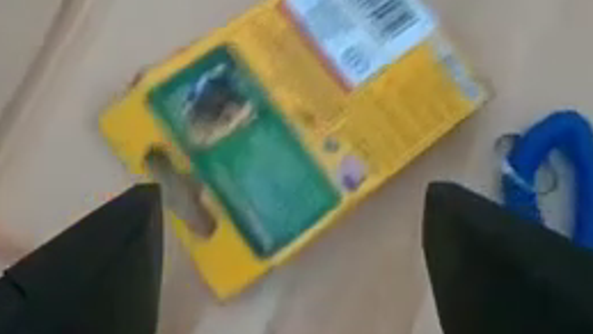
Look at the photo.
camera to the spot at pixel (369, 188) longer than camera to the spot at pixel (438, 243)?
Yep.
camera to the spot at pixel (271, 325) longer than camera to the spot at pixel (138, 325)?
Yep.
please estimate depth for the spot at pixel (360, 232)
24.3 cm.
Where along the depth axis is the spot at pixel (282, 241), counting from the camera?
22.7 cm.
